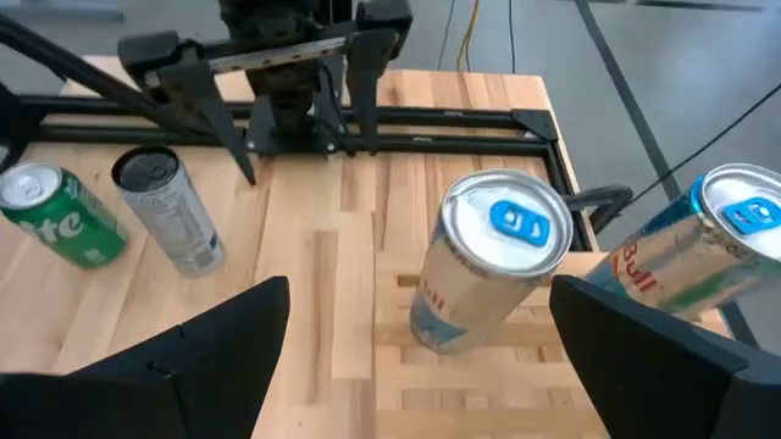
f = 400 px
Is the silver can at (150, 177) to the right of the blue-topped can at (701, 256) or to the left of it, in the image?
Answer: left
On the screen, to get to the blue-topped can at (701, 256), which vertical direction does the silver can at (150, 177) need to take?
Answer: down
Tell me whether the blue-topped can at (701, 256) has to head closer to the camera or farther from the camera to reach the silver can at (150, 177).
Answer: farther
